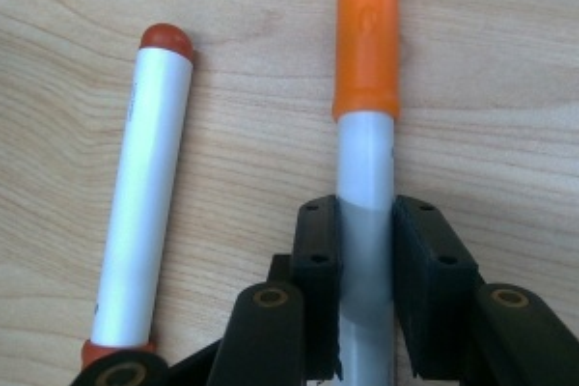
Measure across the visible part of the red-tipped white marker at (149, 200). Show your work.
Physical span ≈ 1.4 cm
Edge pixels: (115, 194), (170, 204)
Apparent span = √((170 − 115)² + (204 − 194)²) = 56 px
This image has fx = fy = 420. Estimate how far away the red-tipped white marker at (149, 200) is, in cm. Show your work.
Distance = focal length × physical span ÷ apparent span = 420 × 1.4 ÷ 56 = 10.5 cm
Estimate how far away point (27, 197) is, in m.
0.133
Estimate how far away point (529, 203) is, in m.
0.108
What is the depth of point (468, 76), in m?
0.114
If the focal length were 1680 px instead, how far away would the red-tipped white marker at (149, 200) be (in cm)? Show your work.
Distance = focal length × physical span ÷ apparent span = 1680 × 1.4 ÷ 56 = 42.0 cm
